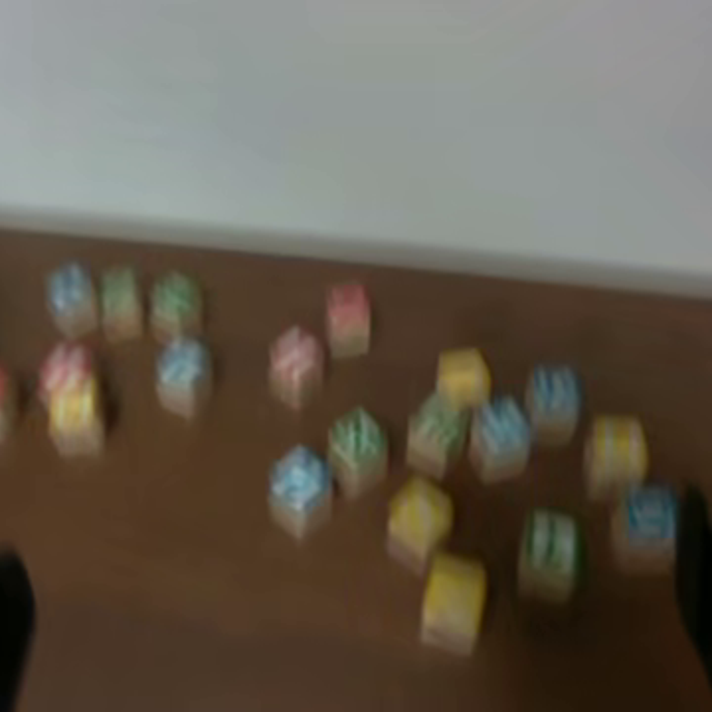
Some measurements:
**With y pointing up, when moving the mouse from the block seen at (x=455, y=574) to the yellow cube seen at (x=465, y=372), is the vertical offset positive or negative?**
positive

**Suppose a robot must pull the yellow cube seen at (x=465, y=372), not push it, so it ends up further off-centre in the image. Which side of the yellow cube seen at (x=465, y=372) should the gripper hold, left or right?**
right

**Turning the photo upside down by spinning it 180 degrees, on which side would the yellow cube seen at (x=465, y=372) appear, left or right?**
left

